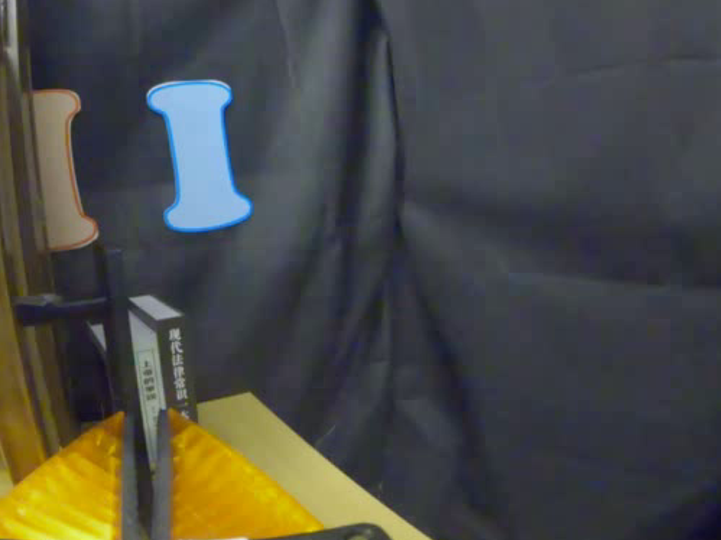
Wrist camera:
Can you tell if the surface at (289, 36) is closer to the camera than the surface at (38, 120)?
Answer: no
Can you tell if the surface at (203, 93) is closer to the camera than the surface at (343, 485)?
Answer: no
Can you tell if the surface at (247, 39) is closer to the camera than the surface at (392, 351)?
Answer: yes
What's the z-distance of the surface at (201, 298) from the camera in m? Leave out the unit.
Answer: 0.779
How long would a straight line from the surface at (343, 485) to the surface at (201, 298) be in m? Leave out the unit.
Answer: 0.463
